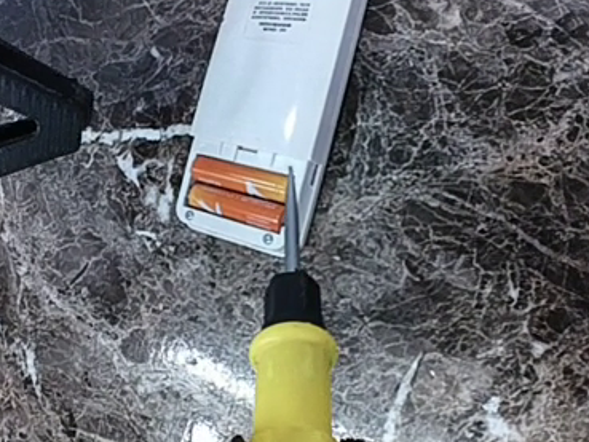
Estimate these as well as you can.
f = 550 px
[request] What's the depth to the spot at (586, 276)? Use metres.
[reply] ~0.163 m
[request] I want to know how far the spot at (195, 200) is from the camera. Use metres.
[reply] ~0.210 m
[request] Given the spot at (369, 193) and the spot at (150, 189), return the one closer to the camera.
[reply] The spot at (369, 193)
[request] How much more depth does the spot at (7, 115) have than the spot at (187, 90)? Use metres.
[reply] ~0.057 m
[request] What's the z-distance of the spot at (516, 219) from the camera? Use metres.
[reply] ~0.174 m
